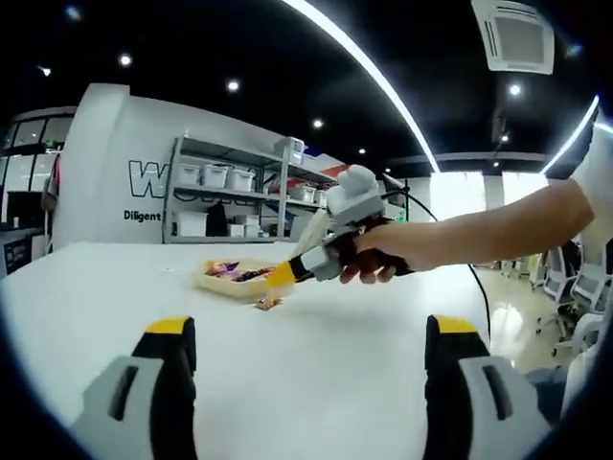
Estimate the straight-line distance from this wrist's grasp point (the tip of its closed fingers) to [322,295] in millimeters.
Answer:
237

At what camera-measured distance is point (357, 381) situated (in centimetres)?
12.5

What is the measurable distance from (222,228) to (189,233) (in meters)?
0.558

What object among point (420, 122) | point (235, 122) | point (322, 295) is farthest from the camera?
point (420, 122)

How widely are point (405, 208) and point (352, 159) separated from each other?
2.945 m

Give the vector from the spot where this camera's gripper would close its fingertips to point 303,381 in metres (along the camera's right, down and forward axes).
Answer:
(-0.003, 0.068, 0.002)

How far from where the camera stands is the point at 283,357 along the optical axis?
0.522 feet

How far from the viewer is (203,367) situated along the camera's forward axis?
12.3 cm

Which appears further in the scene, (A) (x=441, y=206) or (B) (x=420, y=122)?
(A) (x=441, y=206)

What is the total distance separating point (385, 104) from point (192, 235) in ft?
11.114

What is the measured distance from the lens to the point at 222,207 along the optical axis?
2.445 m

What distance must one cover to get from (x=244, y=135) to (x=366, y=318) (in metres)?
3.272

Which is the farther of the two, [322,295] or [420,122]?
[420,122]

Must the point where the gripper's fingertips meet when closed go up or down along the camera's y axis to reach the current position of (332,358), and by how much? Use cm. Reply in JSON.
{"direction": "down", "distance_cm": 6.9}

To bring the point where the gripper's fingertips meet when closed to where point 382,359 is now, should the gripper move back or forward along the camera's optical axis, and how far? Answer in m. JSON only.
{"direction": "forward", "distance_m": 0.030}

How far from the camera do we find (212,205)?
2.551 meters

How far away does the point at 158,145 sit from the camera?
1.879m

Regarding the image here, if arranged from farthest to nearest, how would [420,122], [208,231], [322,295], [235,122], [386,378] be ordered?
1. [420,122]
2. [235,122]
3. [208,231]
4. [322,295]
5. [386,378]

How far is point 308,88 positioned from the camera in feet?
8.109

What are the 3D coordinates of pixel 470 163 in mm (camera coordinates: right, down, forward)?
(4244, -1778, 3869)

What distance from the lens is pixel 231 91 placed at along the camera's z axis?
228.1 cm

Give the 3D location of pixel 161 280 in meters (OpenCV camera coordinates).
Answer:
(-0.303, 0.101, 0.320)

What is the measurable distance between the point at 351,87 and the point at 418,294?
10.045 ft

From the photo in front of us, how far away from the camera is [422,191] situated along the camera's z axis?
497.1cm

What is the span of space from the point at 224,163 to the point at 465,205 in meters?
5.517

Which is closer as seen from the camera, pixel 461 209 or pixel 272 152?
pixel 272 152

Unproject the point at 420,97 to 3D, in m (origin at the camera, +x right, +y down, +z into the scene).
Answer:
(1.735, -2.090, 2.302)
